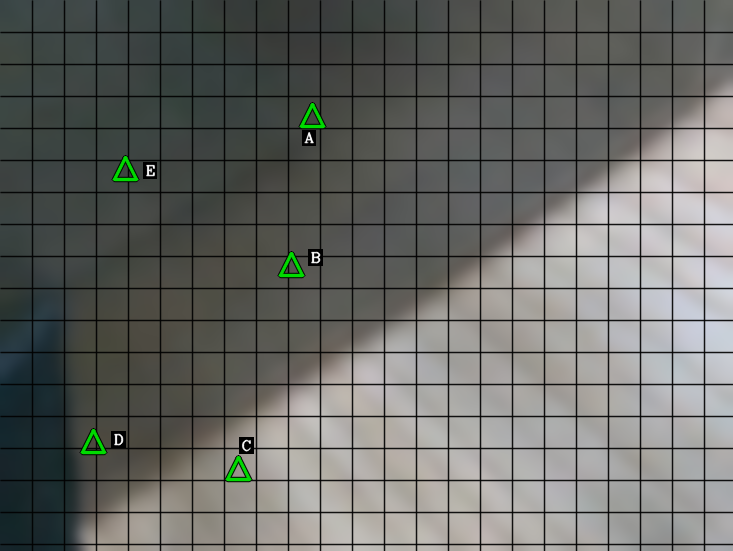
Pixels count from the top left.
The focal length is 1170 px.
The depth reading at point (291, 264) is 131 millimetres.
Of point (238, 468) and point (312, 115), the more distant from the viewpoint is point (238, 468).
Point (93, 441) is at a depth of 128 millimetres.
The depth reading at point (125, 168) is 92 millimetres.
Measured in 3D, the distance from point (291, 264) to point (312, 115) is 33 millimetres.
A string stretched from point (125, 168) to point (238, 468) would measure 53 millimetres.
